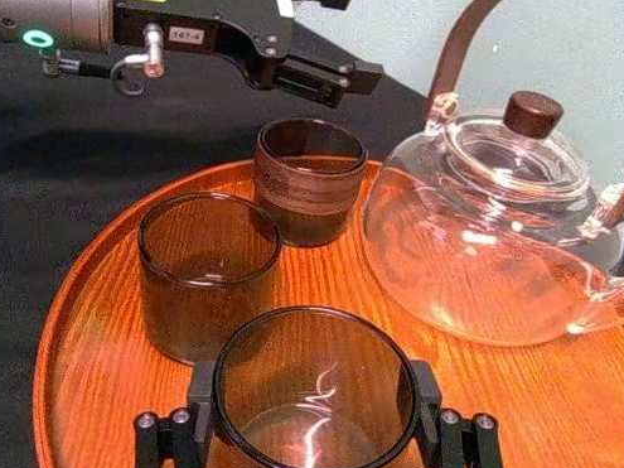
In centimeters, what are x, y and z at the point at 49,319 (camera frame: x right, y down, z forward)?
(-12.4, 4.1, 23.0)

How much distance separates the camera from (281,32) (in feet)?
0.894

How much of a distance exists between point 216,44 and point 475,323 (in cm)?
20.8

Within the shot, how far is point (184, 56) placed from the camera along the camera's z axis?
56.6 cm

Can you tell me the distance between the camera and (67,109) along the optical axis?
43.1 cm

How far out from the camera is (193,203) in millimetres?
253

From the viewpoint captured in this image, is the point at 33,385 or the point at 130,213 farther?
the point at 130,213

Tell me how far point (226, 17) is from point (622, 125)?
0.341 m

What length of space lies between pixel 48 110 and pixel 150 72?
22.9cm

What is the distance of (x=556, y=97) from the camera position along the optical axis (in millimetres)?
457

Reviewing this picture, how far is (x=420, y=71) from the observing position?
1.900ft

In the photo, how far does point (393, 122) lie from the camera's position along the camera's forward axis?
1.676 feet

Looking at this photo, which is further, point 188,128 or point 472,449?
point 188,128

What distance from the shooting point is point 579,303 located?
0.832 ft

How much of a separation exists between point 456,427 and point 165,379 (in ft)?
0.455

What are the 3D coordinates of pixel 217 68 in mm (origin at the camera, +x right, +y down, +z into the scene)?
(-106, -185, 550)

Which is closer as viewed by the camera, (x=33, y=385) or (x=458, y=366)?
(x=33, y=385)

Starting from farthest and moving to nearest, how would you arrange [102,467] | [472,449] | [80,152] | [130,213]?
[80,152]
[130,213]
[102,467]
[472,449]

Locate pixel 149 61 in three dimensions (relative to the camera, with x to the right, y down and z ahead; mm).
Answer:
(-84, -89, 251)

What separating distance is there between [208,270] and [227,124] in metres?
0.208

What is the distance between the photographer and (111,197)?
1.123 feet

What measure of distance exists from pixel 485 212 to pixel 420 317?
2.77 inches

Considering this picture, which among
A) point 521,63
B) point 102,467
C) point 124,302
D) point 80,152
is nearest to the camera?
point 102,467
